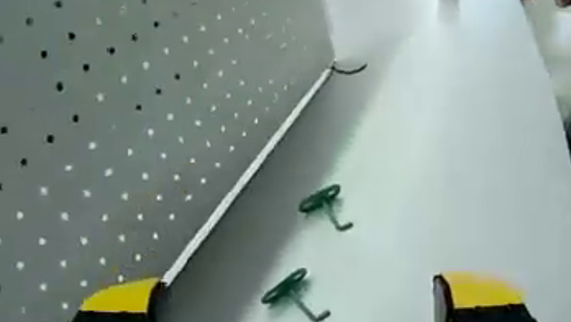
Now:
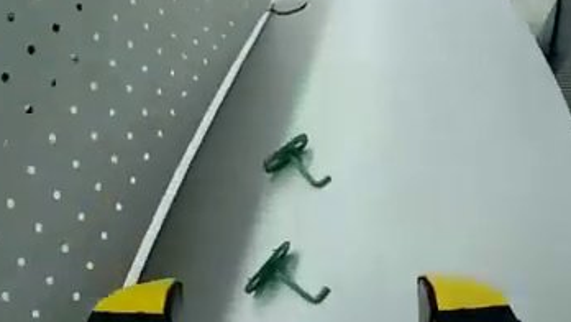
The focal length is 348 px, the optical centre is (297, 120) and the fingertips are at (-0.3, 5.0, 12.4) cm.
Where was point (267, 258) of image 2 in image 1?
[285, 277]
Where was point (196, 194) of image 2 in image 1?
[231, 226]
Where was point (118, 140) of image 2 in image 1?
[164, 180]
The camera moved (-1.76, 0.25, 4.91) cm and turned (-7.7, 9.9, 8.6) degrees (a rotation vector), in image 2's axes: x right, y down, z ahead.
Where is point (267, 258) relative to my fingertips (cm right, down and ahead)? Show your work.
Same point in image 1: (285, 277)
Lens distortion: too large to triangulate
Depth by eye ≈ 23.1 cm
Right of the camera ≈ -2.1 cm
Down from the camera ≈ 9.7 cm
Offset = (right, down, depth) - fingertips = (-2.1, 9.7, 23.1) - (-0.3, 5.0, 12.4) = (-1.8, 4.7, 10.7) cm
Between the fingers? no
